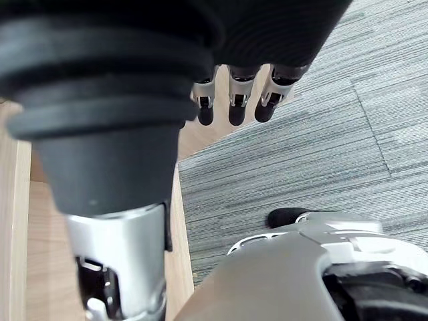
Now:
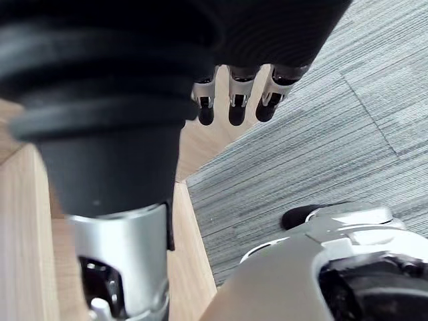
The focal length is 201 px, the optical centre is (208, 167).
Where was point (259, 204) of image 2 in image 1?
[248, 199]
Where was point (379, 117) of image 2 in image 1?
[380, 132]
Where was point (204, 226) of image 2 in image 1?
[189, 212]
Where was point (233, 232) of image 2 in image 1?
[217, 222]
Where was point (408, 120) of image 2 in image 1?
[407, 139]
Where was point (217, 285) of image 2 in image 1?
[193, 271]
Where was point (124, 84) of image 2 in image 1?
on the gripper
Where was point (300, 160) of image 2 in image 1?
[296, 162]
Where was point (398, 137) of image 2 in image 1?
[394, 155]
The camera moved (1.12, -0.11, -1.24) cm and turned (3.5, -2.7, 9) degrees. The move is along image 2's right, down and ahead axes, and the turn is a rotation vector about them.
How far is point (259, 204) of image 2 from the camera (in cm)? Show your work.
In image 1: (248, 199)
Lens distortion: small
Corrected for the turn = (248, 199) rotated by (-3.5, 2.7, -9) degrees = (264, 205)
Shift in x = 264 - 259 = 5 px, too small to triangulate
Depth by eye ≈ 62.9 cm
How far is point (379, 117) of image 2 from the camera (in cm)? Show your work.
In image 1: (380, 132)
Lens distortion: small
Corrected for the turn = (380, 132) rotated by (-3.5, 2.7, -9) degrees = (388, 115)
Shift in x = 388 - 379 = 9 px, too small to triangulate
Depth by eye ≈ 54.8 cm
